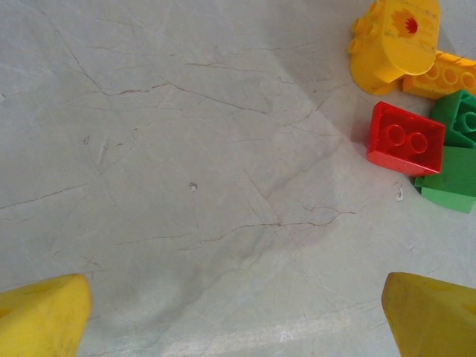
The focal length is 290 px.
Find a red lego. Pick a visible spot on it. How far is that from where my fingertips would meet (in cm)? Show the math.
Where the fingertips would meet: at (236, 289), depth ≈ 9.3 cm
Red lego: at (405, 140), depth ≈ 17.5 cm
Ahead = object depth − fingertip depth = 17.5 − 9.3 = 8.2 cm
Right of the fingertips ≈ 10.3 cm
Down from the fingertips ≈ -5.8 cm
Total distance = √(ahead² + right² + down²) = √(8.2² + 10.3² + (-5.8)²) = 14.4 cm
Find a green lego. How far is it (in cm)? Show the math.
Pixel: (455, 111)
Opposite edges: (453, 94), (453, 146)
Size in the image = 146 − 94 = 52 px
Physical size ≈ 3.5 cm
Distance = focal length × physical size / size in the image = 290 × 3.5 / 52 = 19.5 cm
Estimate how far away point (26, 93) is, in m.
0.148
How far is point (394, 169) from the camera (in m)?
0.186
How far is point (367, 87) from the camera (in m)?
0.193
